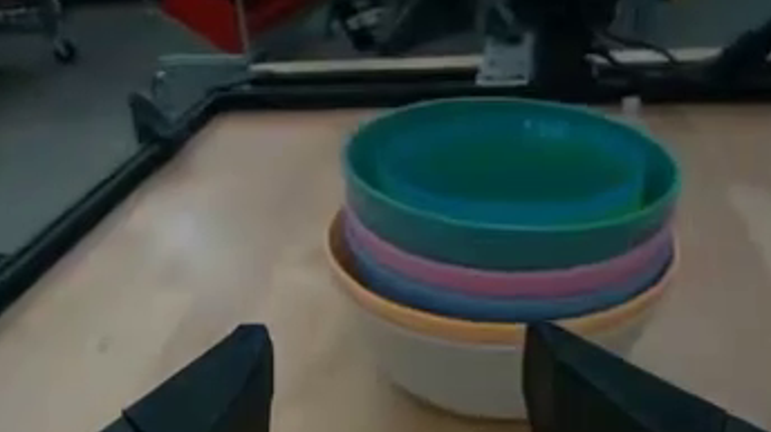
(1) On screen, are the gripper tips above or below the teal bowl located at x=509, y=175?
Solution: below
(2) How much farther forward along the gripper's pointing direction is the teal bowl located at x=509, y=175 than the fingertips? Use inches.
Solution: roughly 11 inches
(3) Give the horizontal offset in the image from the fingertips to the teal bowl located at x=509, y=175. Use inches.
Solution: right 3 inches
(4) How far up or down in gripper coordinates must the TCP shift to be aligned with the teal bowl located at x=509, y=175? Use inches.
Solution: down 2 inches
